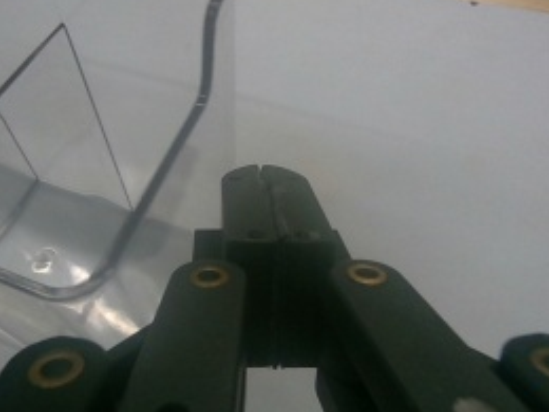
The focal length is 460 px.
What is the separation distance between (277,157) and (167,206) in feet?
0.161

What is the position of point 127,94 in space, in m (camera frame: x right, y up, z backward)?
(-0.068, 0.051, -0.205)

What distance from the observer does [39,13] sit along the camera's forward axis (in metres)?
0.236

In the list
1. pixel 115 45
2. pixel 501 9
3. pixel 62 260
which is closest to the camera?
pixel 62 260

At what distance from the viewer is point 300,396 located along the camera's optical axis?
5.45 inches

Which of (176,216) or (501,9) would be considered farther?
(501,9)

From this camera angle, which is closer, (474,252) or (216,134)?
(474,252)

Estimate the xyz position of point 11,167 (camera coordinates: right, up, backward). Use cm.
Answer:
(-10.8, 1.6, -17.8)

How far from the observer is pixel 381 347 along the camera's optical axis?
6.0 cm

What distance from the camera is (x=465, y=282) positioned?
16.4 centimetres

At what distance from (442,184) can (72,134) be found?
15.3cm

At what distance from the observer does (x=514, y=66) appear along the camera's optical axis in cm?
22.8

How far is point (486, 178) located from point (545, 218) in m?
0.025

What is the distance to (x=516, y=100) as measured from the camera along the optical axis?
216mm

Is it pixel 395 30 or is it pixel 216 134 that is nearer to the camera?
pixel 216 134

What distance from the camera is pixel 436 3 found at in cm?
25.3

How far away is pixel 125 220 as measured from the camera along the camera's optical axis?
0.167 m

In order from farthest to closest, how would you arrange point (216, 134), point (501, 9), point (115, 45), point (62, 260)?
point (501, 9), point (115, 45), point (216, 134), point (62, 260)

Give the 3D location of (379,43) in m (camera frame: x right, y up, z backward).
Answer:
(0.051, 0.080, -0.233)

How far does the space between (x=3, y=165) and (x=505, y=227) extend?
0.197 metres

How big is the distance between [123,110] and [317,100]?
0.087m

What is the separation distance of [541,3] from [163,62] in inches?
9.06

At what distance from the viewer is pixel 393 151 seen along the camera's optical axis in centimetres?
19.5
